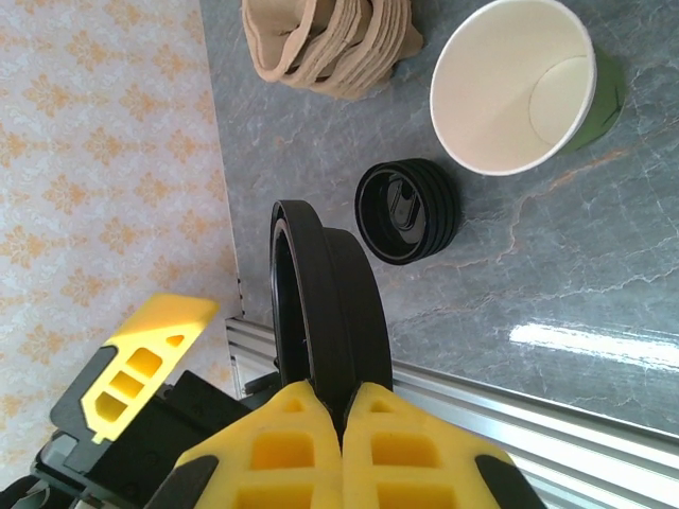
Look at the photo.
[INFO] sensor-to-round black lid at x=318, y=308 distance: 3.8 in
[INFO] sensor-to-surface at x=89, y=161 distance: 24.9 in
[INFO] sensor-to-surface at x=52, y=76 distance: 23.7 in
